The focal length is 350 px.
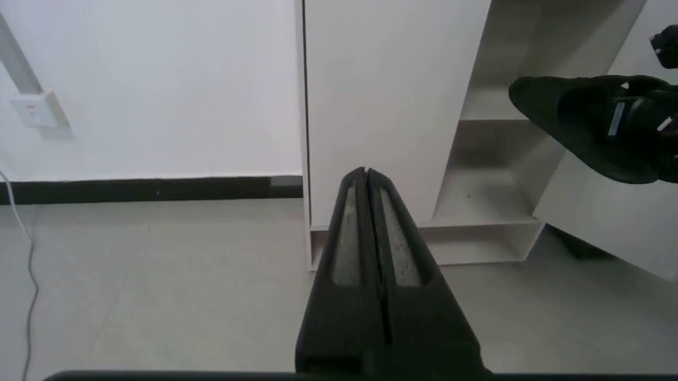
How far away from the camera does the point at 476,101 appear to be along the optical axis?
22.62 inches

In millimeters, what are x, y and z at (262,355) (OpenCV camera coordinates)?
(-122, 262, 548)

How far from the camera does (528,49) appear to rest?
2.073 feet

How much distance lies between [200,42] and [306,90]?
29.3cm

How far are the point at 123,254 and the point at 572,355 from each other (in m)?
0.845

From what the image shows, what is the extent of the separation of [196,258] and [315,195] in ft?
1.010

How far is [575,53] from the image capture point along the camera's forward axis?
20.36 inches

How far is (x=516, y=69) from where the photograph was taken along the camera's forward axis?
0.660 meters

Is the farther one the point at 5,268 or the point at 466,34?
the point at 5,268

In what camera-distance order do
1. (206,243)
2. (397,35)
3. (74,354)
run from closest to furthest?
1. (397,35)
2. (74,354)
3. (206,243)

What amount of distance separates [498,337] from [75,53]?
0.885 metres

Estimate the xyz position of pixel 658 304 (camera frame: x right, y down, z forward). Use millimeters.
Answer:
(616, 216, 646)

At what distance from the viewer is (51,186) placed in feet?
2.380

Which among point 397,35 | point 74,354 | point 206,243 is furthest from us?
point 206,243

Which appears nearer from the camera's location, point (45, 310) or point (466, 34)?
point (466, 34)

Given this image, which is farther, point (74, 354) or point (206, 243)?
point (206, 243)

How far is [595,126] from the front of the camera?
1.036ft

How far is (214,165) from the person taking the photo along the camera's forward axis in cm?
73.9

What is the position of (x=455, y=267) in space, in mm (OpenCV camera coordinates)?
(238, 152, 694)

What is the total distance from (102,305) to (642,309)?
0.995 metres

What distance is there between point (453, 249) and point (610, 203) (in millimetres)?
286

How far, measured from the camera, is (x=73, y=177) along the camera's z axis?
0.726 meters

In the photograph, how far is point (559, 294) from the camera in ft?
2.158
